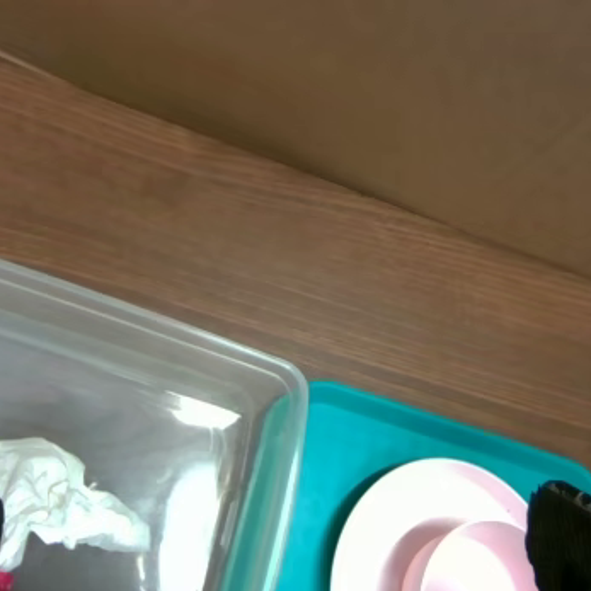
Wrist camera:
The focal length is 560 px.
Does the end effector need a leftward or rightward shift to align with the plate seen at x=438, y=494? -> right
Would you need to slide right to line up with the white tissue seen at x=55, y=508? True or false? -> false
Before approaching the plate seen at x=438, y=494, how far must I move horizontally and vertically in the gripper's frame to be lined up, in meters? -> right by 0.129 meters; down by 0.236 meters
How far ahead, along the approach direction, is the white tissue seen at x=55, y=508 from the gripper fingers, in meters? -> about 0.155 meters
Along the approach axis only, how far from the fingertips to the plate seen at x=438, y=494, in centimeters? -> about 24.1 centimeters
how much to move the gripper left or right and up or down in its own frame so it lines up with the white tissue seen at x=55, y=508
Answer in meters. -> left by 0.118 meters; down by 0.163 meters
